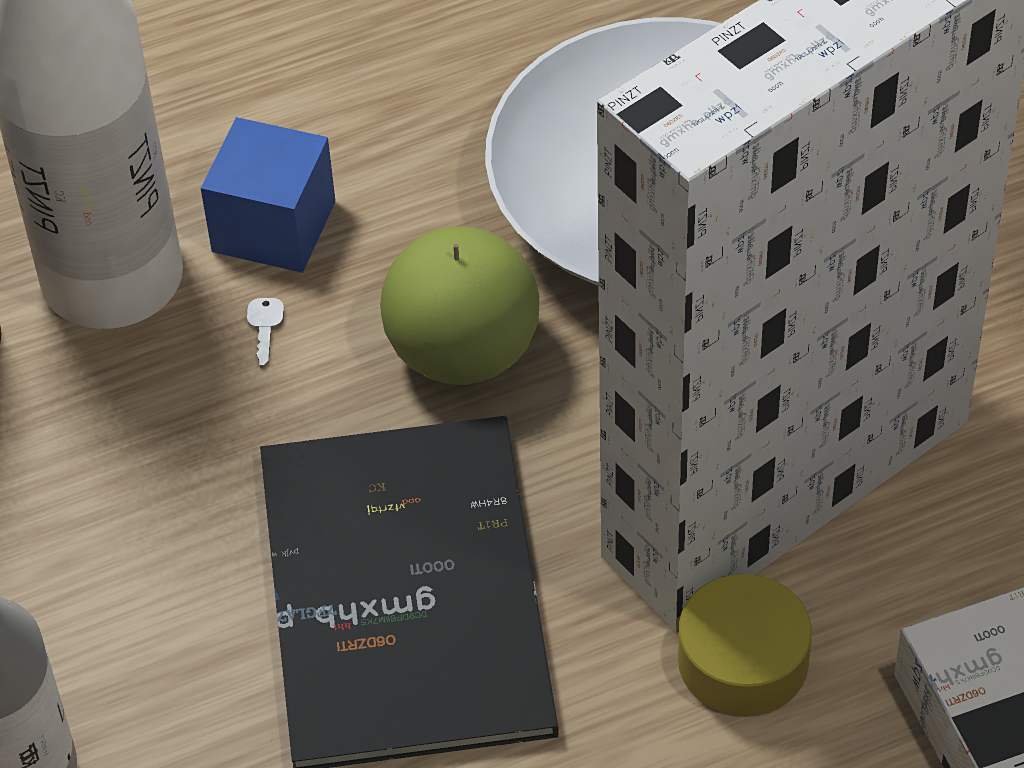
**So which is further, the cube located at (268, 194) or the box located at (792, 271)?**
Looks like the cube.

**camera to the cylinder located at (744, 644) distance pls**
135 centimetres.

**Give the depth of the spot at (123, 450) relative to the camera.**
It's 147 centimetres away.

